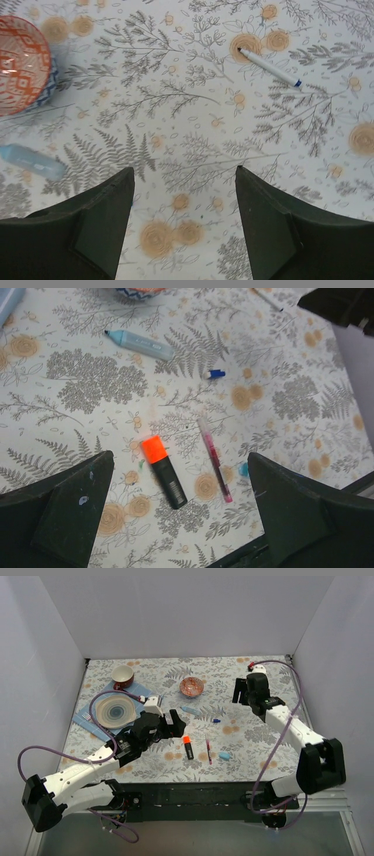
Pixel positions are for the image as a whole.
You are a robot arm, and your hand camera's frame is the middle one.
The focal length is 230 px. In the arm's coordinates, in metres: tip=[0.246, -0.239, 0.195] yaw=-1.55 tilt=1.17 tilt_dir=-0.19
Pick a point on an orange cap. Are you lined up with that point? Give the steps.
Orange cap: at (154, 449)
Spot straight below the gripper: (121, 472)
Offset right in the picture ≈ 0.038 m
Offset up in the picture ≈ 0.031 m
Picture right, in the arm's axes = (cos(yaw), sin(yaw)) = (cos(-1.55), sin(-1.55)) = (0.021, -1.000)
Picture up, in the arm's axes = (-sin(yaw), cos(yaw)) = (1.000, 0.021)
Move = offset right * picture right + offset up * picture up = 0.038 * (0.021, -1.000) + 0.031 * (1.000, 0.021) = (0.032, -0.037) m
Goal = tip + move = (0.246, -0.239) + (0.032, -0.037) = (0.278, -0.276) m
Length of the move = sqrt(0.032^2 + (-0.037)^2) = 0.049 m
Lined up (within 0.02 m)? 0.049 >= 0.02, so no
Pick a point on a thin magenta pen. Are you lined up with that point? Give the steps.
Thin magenta pen: at (214, 459)
Spot straight below the gripper: (121, 472)
Offset right in the picture ≈ 0.140 m
Offset up in the picture ≈ 0.024 m
Picture right, in the arm's axes = (cos(yaw), sin(yaw)) = (cos(-1.55), sin(-1.55)) = (0.021, -1.000)
Picture up, in the arm's axes = (-sin(yaw), cos(yaw)) = (1.000, 0.021)
Move = offset right * picture right + offset up * picture up = 0.140 * (0.021, -1.000) + 0.024 * (1.000, 0.021) = (0.027, -0.139) m
Goal = tip + move = (0.246, -0.239) + (0.027, -0.139) = (0.273, -0.378) m
Length of the move = sqrt(0.027^2 + (-0.139)^2) = 0.142 m
Lined up (within 0.02 m)? 0.142 >= 0.02, so no
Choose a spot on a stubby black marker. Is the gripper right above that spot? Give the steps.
Stubby black marker: at (167, 478)
Spot straight below the gripper: (121, 472)
Offset right in the picture ≈ 0.058 m
Offset up in the picture ≈ -0.007 m
Picture right, in the arm's axes = (cos(yaw), sin(yaw)) = (cos(-1.55), sin(-1.55)) = (0.021, -1.000)
Picture up, in the arm's axes = (-sin(yaw), cos(yaw)) = (1.000, 0.021)
Move = offset right * picture right + offset up * picture up = 0.058 * (0.021, -1.000) + (-0.007) * (1.000, 0.021) = (-0.006, -0.058) m
Goal = tip + move = (0.246, -0.239) + (-0.006, -0.058) = (0.240, -0.297) m
Length of the move = sqrt((-0.006)^2 + (-0.058)^2) = 0.058 m
Lined up (within 0.02 m)? 0.058 >= 0.02, so no
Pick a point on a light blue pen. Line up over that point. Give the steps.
Light blue pen: at (139, 341)
Spot straight below the gripper: (121, 472)
Offset right in the picture ≈ 0.008 m
Offset up in the picture ≈ 0.186 m
Picture right, in the arm's axes = (cos(yaw), sin(yaw)) = (cos(-1.55), sin(-1.55)) = (0.021, -1.000)
Picture up, in the arm's axes = (-sin(yaw), cos(yaw)) = (1.000, 0.021)
Move = offset right * picture right + offset up * picture up = 0.008 * (0.021, -1.000) + 0.186 * (1.000, 0.021) = (0.186, -0.004) m
Goal = tip + move = (0.246, -0.239) + (0.186, -0.004) = (0.432, -0.243) m
Length of the move = sqrt(0.186^2 + (-0.004)^2) = 0.186 m
Already lined up (within 0.02 m)? 0.186 >= 0.02, so no
